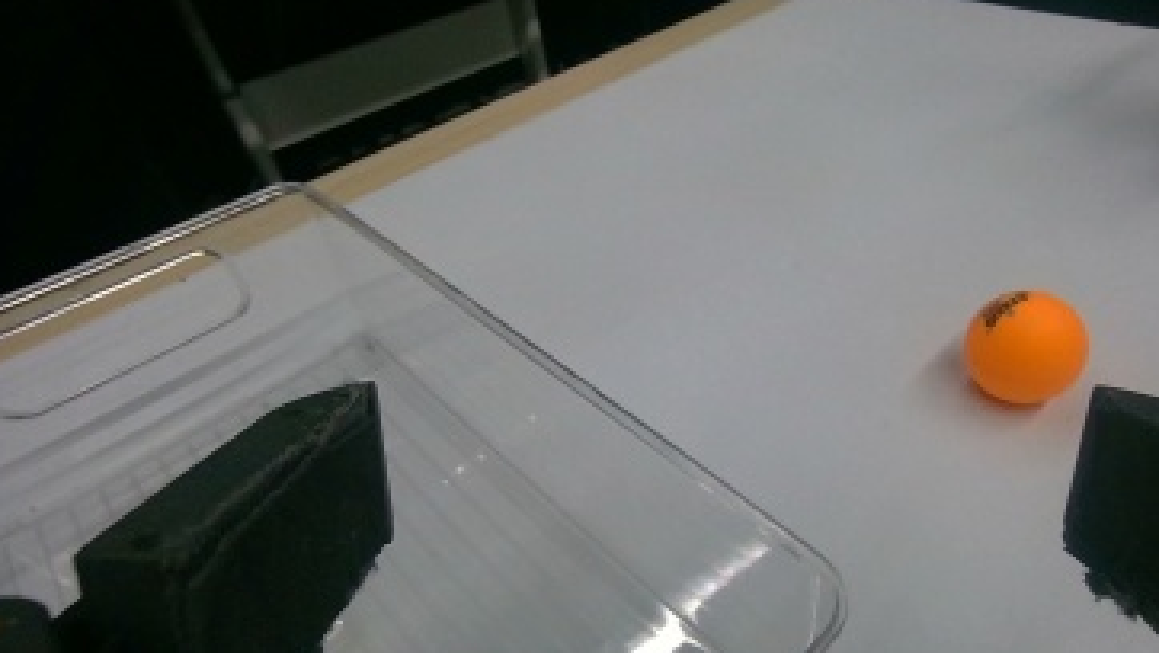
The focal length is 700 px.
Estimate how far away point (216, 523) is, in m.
0.058
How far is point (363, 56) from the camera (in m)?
1.666
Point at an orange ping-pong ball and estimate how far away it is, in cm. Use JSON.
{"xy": [1026, 344], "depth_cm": 23.5}
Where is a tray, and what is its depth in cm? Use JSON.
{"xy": [593, 606], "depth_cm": 21.6}
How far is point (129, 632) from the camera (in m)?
0.054
